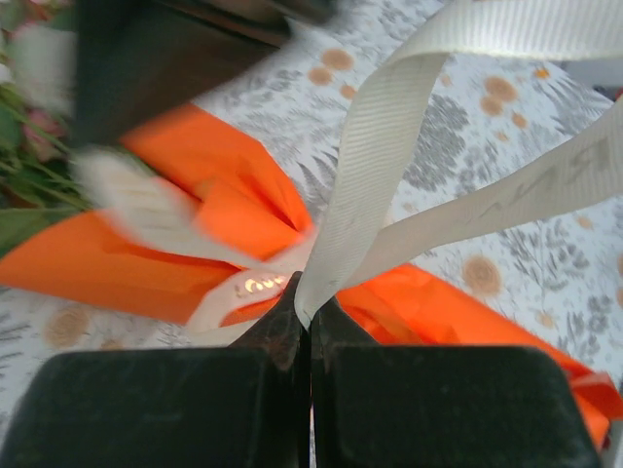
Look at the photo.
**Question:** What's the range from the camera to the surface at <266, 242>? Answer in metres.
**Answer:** Roughly 0.260 metres

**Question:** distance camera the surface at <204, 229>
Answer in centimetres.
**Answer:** Roughly 23.9 centimetres

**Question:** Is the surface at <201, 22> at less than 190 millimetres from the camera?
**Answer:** Yes

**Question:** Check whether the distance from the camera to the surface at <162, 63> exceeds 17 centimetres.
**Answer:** No

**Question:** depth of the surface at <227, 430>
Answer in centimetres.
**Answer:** Roughly 3.0 centimetres

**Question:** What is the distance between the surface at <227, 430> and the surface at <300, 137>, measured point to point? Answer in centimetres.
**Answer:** Roughly 38.8 centimetres

